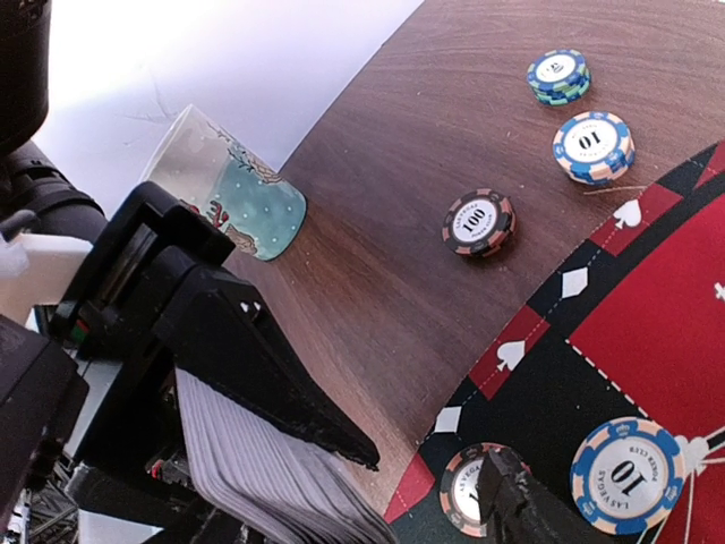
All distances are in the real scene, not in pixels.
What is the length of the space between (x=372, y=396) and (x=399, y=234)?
10.3cm

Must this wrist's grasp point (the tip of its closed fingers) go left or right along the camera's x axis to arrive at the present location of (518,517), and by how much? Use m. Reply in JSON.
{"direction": "right", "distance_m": 0.032}

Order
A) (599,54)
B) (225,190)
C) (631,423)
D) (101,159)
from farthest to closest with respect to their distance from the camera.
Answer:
(101,159) > (225,190) > (599,54) > (631,423)

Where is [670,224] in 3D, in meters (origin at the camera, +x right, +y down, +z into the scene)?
(0.129, -0.019, 0.129)

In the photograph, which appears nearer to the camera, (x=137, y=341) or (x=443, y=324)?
(x=137, y=341)

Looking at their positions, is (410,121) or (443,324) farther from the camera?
(410,121)

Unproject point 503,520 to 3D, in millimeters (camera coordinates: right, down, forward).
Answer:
(34, 63, 78)

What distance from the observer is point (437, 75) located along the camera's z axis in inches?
11.91

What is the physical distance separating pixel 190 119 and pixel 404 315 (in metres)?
0.215

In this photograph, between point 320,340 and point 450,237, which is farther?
point 320,340

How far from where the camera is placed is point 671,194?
13.2 centimetres

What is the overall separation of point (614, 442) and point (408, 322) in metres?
0.127

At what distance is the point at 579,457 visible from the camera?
0.109m

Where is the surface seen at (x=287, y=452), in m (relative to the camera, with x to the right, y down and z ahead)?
(-0.019, 0.043, 0.082)

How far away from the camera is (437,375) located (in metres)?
0.182

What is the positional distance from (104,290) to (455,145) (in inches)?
8.91

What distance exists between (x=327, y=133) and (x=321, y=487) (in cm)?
37.4

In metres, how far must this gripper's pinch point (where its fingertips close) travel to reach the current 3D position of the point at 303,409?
0.026

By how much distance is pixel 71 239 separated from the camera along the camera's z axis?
0.079 meters

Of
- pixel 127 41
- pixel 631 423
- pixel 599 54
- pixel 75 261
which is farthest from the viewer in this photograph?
pixel 127 41

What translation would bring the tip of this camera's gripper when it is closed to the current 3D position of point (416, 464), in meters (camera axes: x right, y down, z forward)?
(0.021, 0.037, 0.072)

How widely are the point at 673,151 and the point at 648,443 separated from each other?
5.31 inches

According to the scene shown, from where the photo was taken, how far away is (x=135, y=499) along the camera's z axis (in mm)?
81

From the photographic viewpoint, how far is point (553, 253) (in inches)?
6.62

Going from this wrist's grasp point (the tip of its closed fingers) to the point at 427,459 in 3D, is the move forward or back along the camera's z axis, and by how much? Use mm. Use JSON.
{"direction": "forward", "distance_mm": 70}

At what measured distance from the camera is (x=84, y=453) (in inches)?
3.03

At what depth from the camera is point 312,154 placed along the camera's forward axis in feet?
1.299
